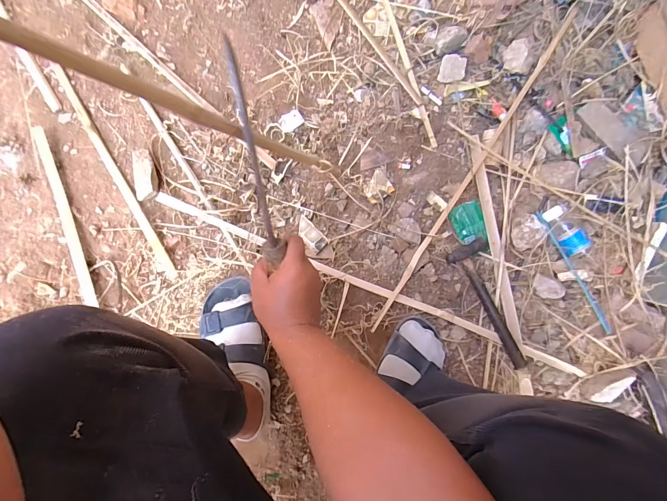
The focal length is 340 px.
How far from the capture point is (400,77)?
2.297 feet

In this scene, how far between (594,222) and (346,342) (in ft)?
1.645

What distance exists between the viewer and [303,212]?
26.17 inches

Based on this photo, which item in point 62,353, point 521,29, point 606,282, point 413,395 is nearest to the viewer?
point 62,353

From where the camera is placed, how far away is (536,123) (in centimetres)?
65.3

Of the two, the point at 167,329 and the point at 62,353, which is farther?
the point at 167,329

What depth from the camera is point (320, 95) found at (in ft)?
2.355

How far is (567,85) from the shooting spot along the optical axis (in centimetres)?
64.7

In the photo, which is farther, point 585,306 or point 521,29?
point 521,29

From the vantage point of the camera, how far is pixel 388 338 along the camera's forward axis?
63.1 cm

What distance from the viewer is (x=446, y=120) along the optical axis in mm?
687

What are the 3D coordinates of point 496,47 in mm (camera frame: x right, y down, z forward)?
(332, -412, 697)

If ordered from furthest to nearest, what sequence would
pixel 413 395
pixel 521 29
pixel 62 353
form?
1. pixel 521 29
2. pixel 413 395
3. pixel 62 353

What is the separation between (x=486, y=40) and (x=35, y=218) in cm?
96.3

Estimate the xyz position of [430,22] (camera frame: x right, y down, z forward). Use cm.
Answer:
(20.2, -47.4, 71.1)

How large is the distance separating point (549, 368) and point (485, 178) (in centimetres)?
36.4

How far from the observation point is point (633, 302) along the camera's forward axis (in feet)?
1.951

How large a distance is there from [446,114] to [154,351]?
2.161 feet

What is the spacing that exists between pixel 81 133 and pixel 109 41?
0.697 feet

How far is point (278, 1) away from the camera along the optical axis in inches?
30.03

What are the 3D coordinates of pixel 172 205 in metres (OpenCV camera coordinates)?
(-0.304, -0.085, 0.646)

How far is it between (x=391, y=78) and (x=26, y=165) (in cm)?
76.9

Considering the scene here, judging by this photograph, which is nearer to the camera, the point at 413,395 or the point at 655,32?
the point at 413,395
